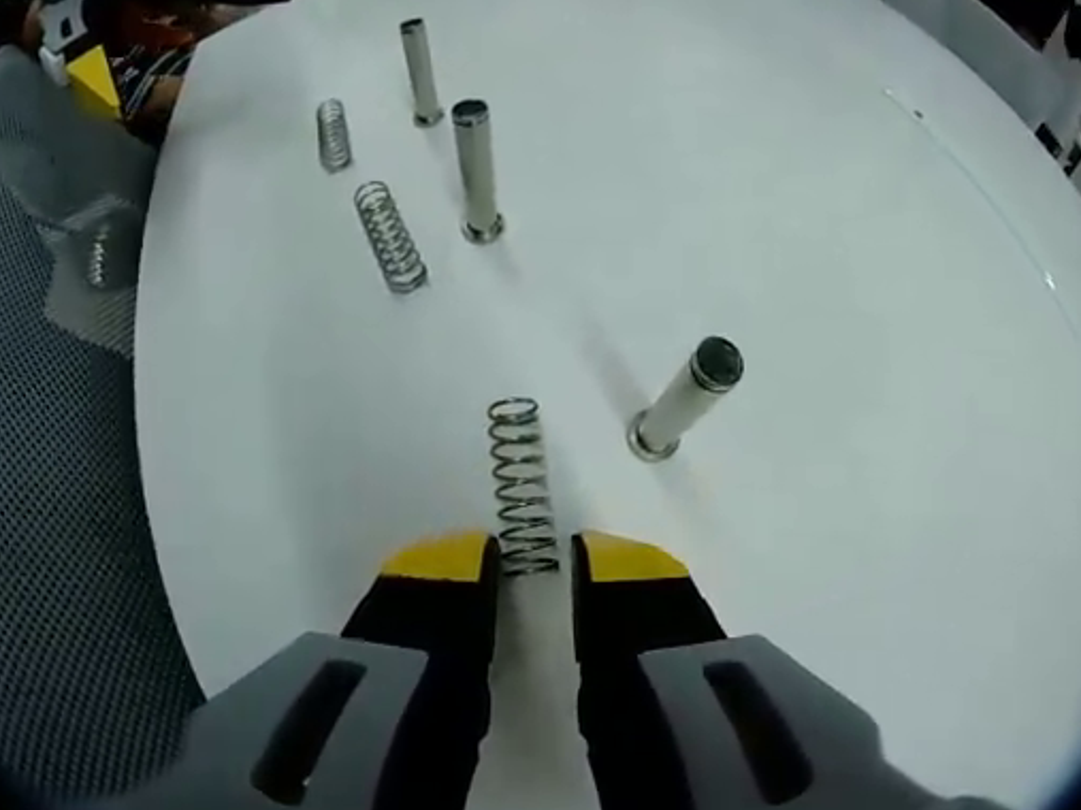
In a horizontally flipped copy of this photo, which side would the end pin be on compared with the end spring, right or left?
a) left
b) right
a)
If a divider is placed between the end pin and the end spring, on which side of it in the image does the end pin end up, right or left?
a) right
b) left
a)
